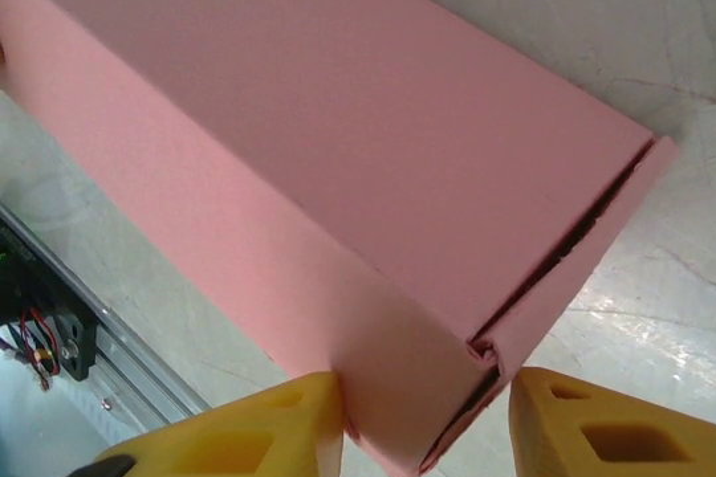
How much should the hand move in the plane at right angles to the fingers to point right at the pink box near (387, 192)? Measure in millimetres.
7 left / 35 up
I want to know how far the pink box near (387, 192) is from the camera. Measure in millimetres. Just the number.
89
